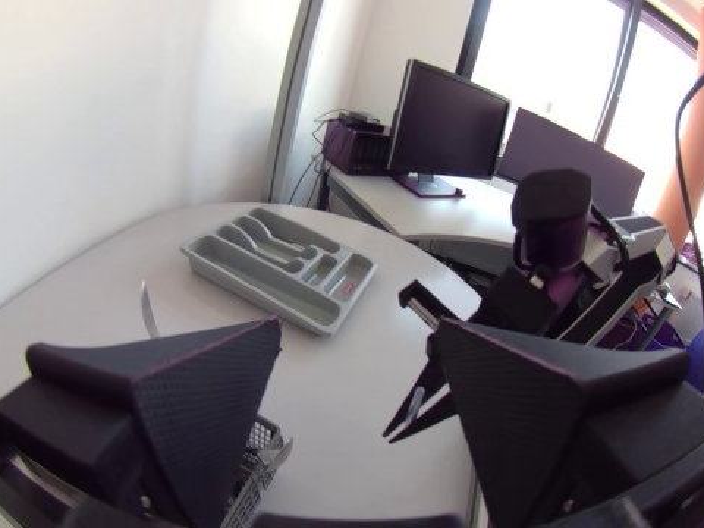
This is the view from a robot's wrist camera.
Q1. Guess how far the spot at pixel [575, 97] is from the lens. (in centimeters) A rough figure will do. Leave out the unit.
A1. 173

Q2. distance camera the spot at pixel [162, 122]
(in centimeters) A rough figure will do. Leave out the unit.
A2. 71

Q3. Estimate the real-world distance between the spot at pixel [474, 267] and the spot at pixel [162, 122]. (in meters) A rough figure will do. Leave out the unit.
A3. 2.16

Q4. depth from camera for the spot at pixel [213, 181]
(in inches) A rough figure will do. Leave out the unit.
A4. 41

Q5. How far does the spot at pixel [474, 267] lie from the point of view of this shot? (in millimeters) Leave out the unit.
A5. 2309

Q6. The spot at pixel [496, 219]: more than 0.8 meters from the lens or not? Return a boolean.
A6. True

